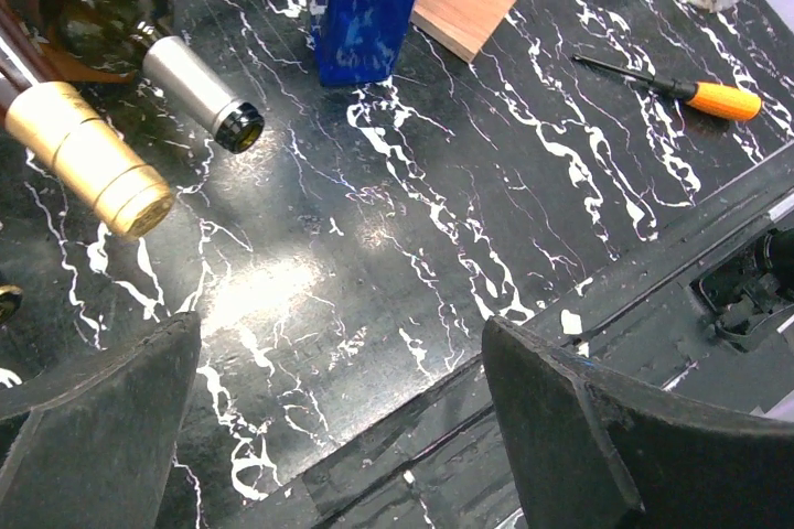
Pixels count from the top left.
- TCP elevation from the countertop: 18 cm
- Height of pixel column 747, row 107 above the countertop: 2 cm
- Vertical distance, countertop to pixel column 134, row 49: 9 cm
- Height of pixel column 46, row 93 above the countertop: 15 cm
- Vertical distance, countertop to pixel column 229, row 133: 9 cm
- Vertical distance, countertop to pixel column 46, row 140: 14 cm
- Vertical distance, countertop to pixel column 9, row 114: 14 cm
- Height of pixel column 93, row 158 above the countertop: 14 cm
